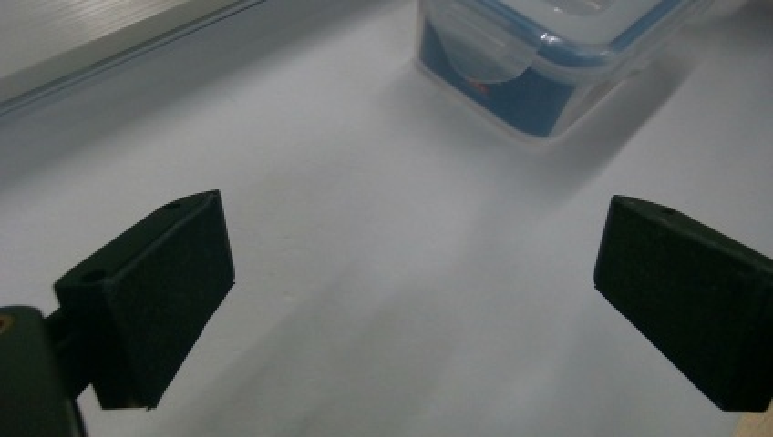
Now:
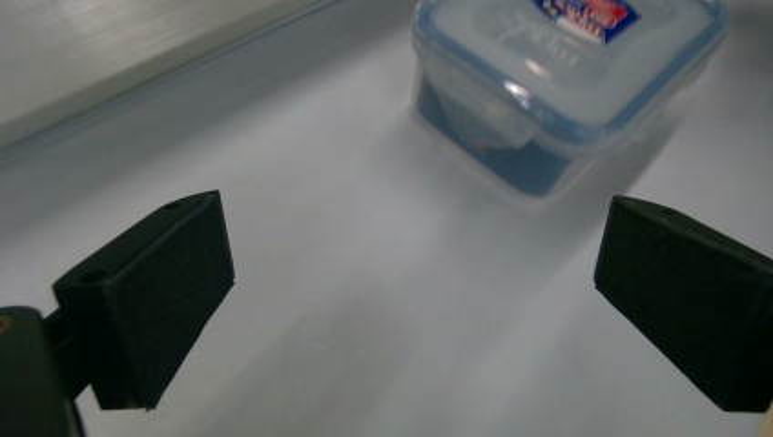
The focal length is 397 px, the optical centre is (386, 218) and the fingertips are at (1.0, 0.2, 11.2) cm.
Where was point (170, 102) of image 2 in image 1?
[161, 69]
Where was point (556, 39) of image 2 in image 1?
out of view
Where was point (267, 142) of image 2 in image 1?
[263, 103]
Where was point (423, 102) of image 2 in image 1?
[426, 49]
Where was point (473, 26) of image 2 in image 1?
out of view
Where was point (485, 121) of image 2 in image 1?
[484, 52]
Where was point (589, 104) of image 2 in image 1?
[587, 28]
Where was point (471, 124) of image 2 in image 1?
[471, 60]
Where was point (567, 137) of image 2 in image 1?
[568, 60]
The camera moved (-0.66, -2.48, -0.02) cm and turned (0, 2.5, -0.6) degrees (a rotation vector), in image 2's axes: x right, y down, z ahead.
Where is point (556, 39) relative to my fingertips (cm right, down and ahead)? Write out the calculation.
In image 1: out of view, so can't triangulate
Depth by eye ~ 15.1 cm
Right of the camera = (x - centre x) * depth / focal length = (556 - 386) * 15.1 / 397 = 6.5 cm
Down from the camera = (y - centre y) * depth / focal length = (39 - 218) * 15.1 / 397 = -6.8 cm
From the fingertips = (right, down, depth) - fingertips = (6.5, -6.8, 15.1) - (1.0, 0.2, 11.2) = (5.5, -7.0, 3.9) cm
If I closed now, would that point be between the fingertips? no
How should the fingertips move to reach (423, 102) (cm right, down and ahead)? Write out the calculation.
In image 1: (426, 49)
Lens distortion: small
With the camera's turn undone = (426, 49) rotated by (0, -2.5, 0.6) degrees = (410, 50)
Shift in y = 50 - 102 = -52 px
Pixels from centre = 50 - 218 = -168 px
Depth = (focal length * move down - pixels from centre * move ahead) / shift = (397 * (-2.48) - (-168) * (-0.02)) / (-52) = (-984.56 - 3.36) / (-52) = -987.92 / (-52) = 19.0 cm
Right of the camera = (x - centre x) * depth / focal length = (423 - 386) * 19.0 / 397 = 1.8 cm
Down from the camera = (y - centre y) * depth / focal length = (102 - 218) * 19.0 / 397 = -5.6 cm
From the fingertips = (right, down, depth) - fingertips = (1.8, -5.6, 19.0) - (1.0, 0.2, 11.2) = (0.8, -5.8, 7.8) cm
If I closed now, would that point be between the fingertips? no
